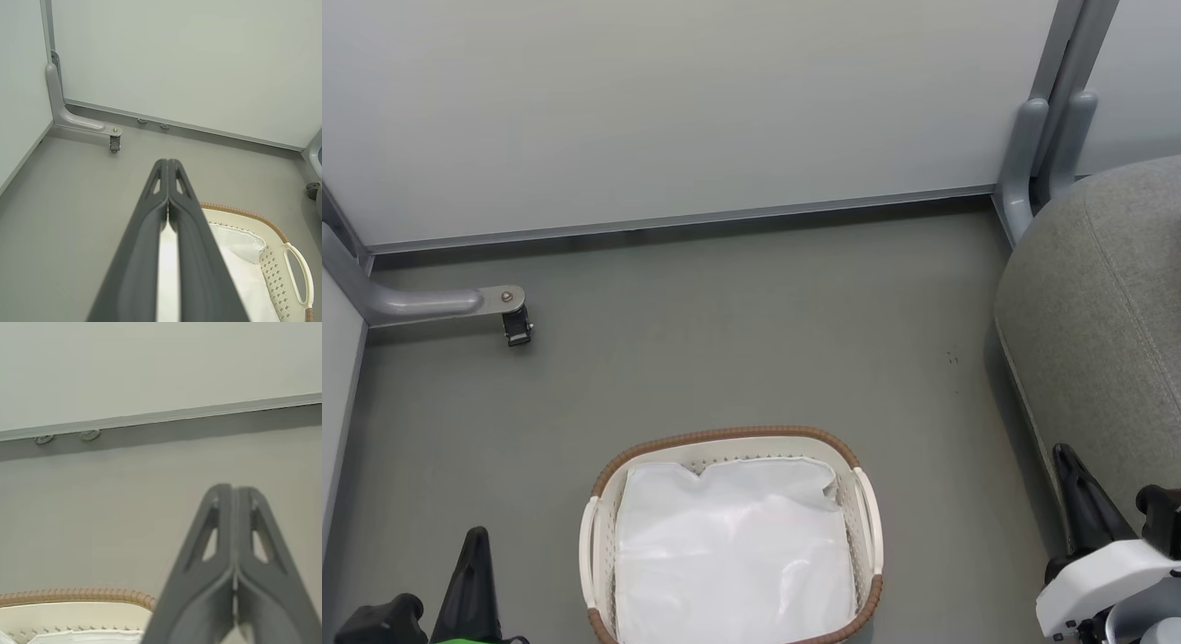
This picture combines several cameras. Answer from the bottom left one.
is the spot at pixel 156,493 closer than 2 m to the camera
=> yes
camera to the spot at pixel 134,444 distance pls
(Unit: metres)
=> 0.901
Relative to the camera, is the spot at pixel 111,485 farther off than the spot at pixel 286,346?
=> yes
Depth to the spot at pixel 156,535, please. (Unit: metres)
=> 0.721
How far does the spot at pixel 136,396 lie from the point of view of this shot? (Unit: metres)
=> 0.803
Checking: how far is the spot at pixel 85,477 from my camera right now? (Unit: metres)
=> 0.864
